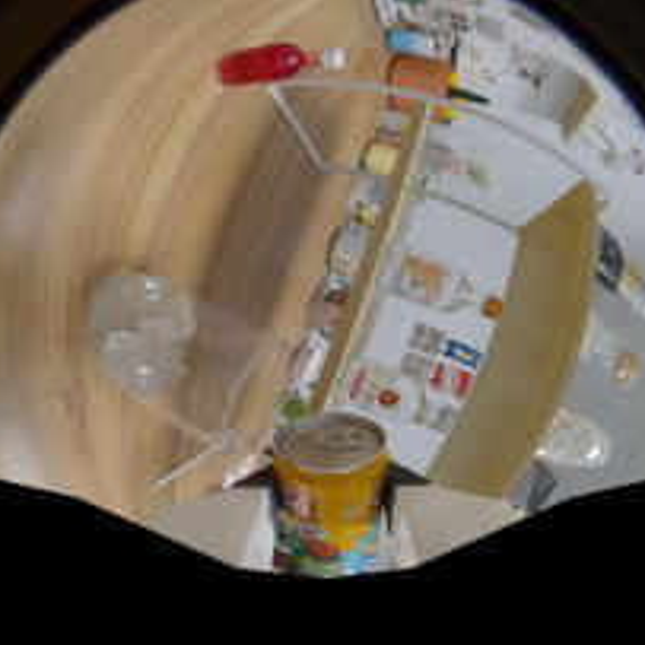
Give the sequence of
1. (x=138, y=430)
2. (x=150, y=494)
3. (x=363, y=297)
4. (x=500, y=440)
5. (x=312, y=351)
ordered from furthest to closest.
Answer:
(x=312, y=351)
(x=150, y=494)
(x=138, y=430)
(x=500, y=440)
(x=363, y=297)

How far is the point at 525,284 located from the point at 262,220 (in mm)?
321

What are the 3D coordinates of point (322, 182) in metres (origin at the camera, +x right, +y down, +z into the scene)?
(0.000, -0.233, 0.422)

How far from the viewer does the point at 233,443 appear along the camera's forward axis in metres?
0.129

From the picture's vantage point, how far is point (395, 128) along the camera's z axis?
56.3cm

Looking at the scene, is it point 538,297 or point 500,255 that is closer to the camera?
point 538,297

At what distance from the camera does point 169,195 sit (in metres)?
0.171

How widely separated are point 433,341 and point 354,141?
5.512 ft

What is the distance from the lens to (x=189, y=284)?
0.773ft

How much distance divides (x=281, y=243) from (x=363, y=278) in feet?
0.775

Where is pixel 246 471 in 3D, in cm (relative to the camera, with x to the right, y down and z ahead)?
(-18.9, 36.7, 59.5)

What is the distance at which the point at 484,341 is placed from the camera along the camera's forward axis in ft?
5.891

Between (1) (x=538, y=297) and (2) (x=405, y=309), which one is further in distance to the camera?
(2) (x=405, y=309)

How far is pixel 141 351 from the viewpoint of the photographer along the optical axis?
110mm

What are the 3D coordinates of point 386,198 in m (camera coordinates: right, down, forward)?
(0.042, -0.083, 0.170)

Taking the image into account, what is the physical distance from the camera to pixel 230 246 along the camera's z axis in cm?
27.4

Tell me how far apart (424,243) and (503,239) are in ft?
2.164

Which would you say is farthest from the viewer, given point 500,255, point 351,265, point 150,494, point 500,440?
point 500,255

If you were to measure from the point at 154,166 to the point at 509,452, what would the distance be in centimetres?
34.9

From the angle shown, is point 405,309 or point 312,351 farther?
point 405,309

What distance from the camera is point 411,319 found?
192.7 cm

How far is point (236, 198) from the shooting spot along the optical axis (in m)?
0.250

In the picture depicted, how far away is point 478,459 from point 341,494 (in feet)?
0.702
